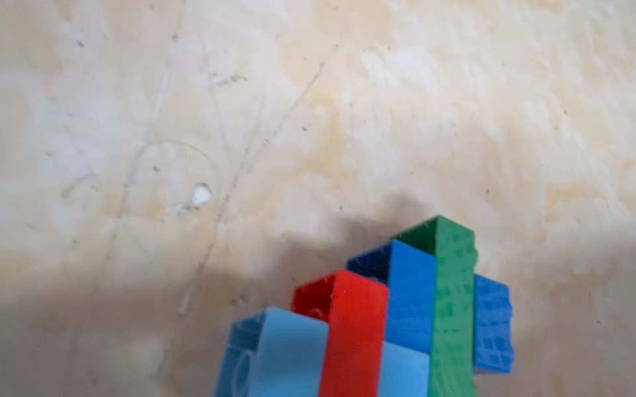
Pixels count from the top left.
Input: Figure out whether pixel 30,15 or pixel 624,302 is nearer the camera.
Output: pixel 30,15
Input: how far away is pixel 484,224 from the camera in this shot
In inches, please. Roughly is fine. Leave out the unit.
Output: 9
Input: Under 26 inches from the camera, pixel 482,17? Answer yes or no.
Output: yes
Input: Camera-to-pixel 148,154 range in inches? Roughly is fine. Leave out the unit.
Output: 6
